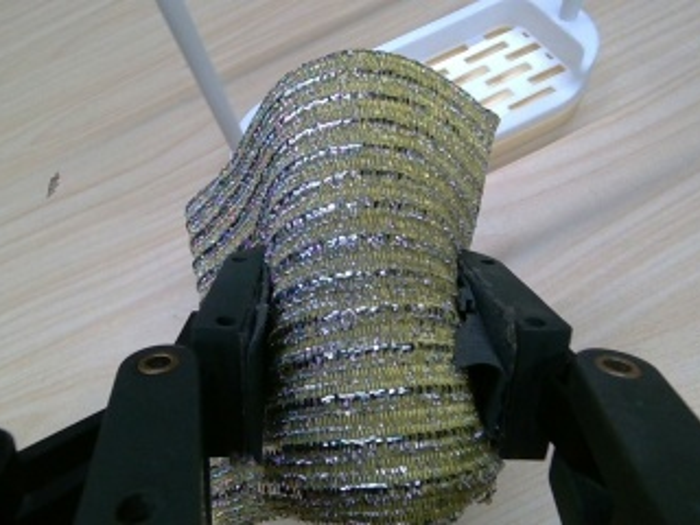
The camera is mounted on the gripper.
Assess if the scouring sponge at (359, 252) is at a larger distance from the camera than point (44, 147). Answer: No
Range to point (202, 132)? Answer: The estimated depth of point (202, 132) from the camera is 9.9 inches.
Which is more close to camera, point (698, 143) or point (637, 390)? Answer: Between point (698, 143) and point (637, 390), the lens is nearest to point (637, 390).
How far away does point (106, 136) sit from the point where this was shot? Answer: Point (106, 136) appears at a camera distance of 10.2 inches.
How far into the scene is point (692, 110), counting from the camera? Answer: The camera sees point (692, 110) at a depth of 8.5 inches.
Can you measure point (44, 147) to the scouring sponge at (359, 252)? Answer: The distance separating point (44, 147) and the scouring sponge at (359, 252) is roughly 10.2 inches.
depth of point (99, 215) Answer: The range from the camera to point (99, 215) is 9.3 inches.
